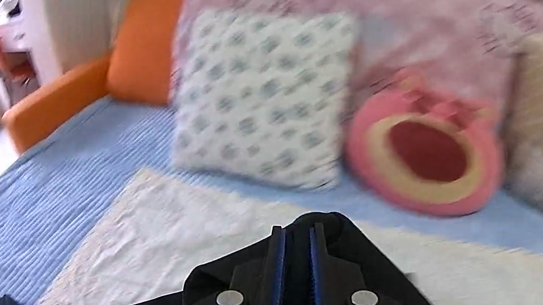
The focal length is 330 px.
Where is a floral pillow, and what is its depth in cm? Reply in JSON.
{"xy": [262, 98], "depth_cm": 68.2}
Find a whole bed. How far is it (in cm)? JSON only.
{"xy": [47, 179], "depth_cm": 71.3}
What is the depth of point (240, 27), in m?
0.705
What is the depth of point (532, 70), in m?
0.581
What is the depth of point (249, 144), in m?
0.687
